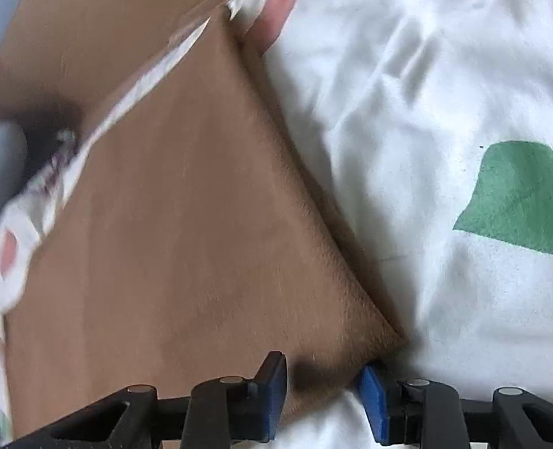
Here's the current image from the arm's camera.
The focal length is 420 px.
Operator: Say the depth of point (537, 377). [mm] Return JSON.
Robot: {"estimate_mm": 98}
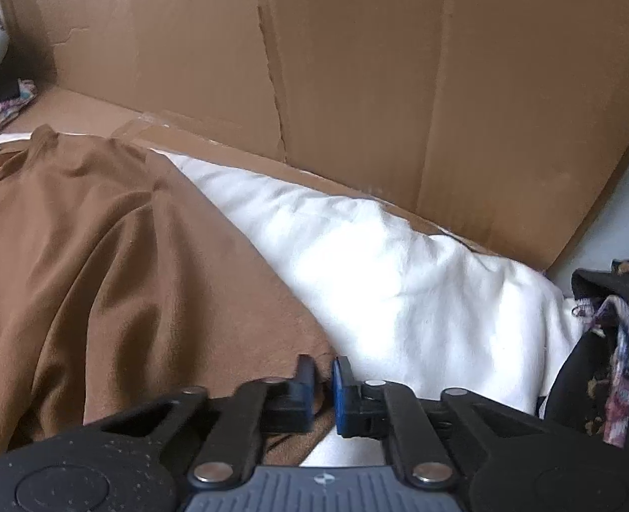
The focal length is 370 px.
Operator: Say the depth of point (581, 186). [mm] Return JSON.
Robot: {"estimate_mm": 158}
